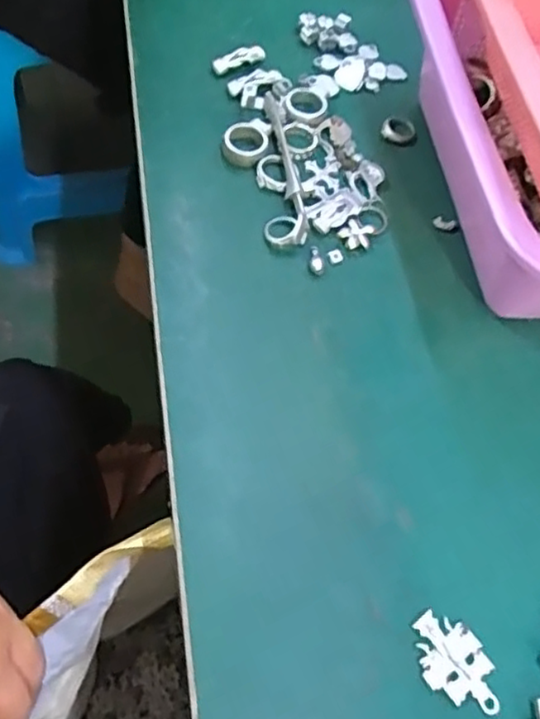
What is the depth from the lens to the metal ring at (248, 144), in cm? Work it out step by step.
Opposite edges: (245, 121), (245, 169)
True span across the line of sight ~ 2.7 cm
Span in pixels = 169 - 121 = 48 px
Focal length ~ 640 px
Distance from the camera = focal length * true span / span in pixels = 640 * 2.7 / 48 = 36.0 cm
